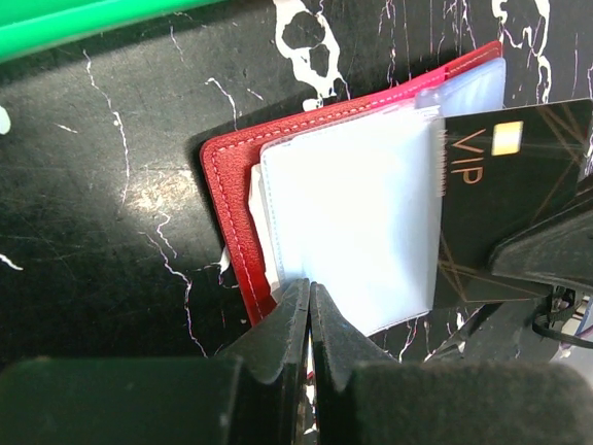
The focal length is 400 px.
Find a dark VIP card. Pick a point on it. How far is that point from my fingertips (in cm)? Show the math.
Where the fingertips would meet: pixel (308, 291), depth ≈ 14.9 cm
Dark VIP card: pixel (512, 164), depth ≈ 14.0 cm
Forward = object depth − fingertip depth = 14.0 − 14.9 = -0.9 cm
Right of the fingertips ≈ 7.1 cm
Down from the fingertips ≈ -4.5 cm
Distance = √(forward² + right² + down²) = √((-0.9)² + 7.1² + (-4.5)²) = 8.5 cm
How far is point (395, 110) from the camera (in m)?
0.137
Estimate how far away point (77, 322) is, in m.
0.107
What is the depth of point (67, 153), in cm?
9.6
